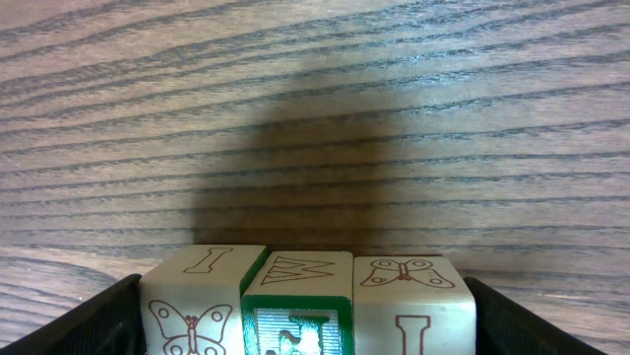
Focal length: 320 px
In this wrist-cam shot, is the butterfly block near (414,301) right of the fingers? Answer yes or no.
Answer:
yes
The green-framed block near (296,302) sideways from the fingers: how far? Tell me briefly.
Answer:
0.3 centimetres left, approximately.
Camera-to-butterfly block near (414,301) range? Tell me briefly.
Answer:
7.2 centimetres or so.
